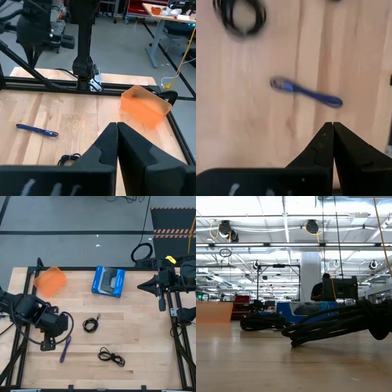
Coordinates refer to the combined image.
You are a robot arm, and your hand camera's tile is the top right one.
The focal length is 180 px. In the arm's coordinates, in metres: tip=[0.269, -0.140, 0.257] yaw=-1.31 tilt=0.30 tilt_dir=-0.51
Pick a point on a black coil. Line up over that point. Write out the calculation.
Black coil: pixel (241, 13)
Spot straight below the gripper: (294, 92)
Offset right in the picture: about -0.095 m
Offset up in the picture: about 0.147 m
Picture right, in the arm's axes = (cos(yaw), sin(yaw)) = (cos(-1.31), sin(-1.31)) = (0.258, -0.966)
Picture up, in the arm's axes = (-sin(yaw), cos(yaw)) = (0.966, 0.258)
Move = offset right * picture right + offset up * picture up = -0.095 * (0.258, -0.966) + 0.147 * (0.966, 0.258) = (0.117, 0.130) m
New position = tip + move = (0.269, -0.140) + (0.117, 0.130) = (0.386, -0.010) m
Distance to move = sqrt(0.117^2 + 0.130^2) = 0.175 m
Lined up before moving (within 0.02 m)? 0.175 >= 0.02, so no
